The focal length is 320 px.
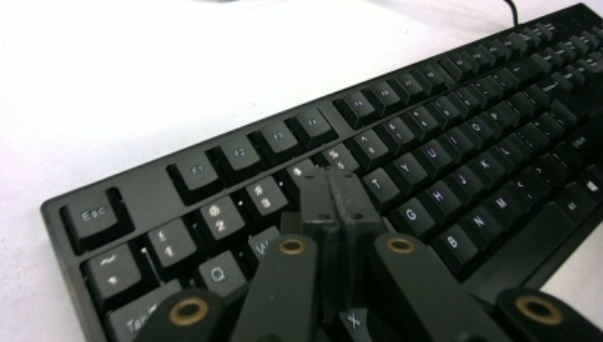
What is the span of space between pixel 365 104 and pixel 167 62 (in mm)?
113

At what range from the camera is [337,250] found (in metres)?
0.079

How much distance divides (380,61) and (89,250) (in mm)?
198

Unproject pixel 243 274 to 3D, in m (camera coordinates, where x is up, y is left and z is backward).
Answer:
(-0.036, 0.020, -0.111)

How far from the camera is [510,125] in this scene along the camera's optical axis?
0.594 feet

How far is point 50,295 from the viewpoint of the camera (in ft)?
0.372

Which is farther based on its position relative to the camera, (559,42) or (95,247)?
(559,42)

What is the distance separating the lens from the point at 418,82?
0.186m

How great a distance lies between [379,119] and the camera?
16.7cm

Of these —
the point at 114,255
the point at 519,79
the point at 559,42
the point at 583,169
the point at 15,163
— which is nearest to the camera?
the point at 114,255

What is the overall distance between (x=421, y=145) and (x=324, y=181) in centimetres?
8.7

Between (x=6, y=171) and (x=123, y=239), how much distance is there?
0.068m

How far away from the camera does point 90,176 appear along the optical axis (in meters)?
0.138

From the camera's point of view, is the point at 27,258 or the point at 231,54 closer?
the point at 27,258

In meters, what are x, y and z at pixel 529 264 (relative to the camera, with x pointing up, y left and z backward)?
(-0.041, -0.101, -0.141)

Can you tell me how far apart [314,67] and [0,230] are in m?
0.172

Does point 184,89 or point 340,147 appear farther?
point 184,89

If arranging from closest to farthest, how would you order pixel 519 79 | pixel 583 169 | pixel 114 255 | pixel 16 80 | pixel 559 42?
pixel 114 255
pixel 16 80
pixel 583 169
pixel 519 79
pixel 559 42

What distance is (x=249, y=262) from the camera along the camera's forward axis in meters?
0.115

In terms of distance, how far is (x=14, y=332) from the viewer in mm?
106

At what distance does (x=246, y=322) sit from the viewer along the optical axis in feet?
0.163

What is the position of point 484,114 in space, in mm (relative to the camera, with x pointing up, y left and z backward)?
(32, -103, -180)

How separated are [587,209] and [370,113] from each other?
12.2 cm
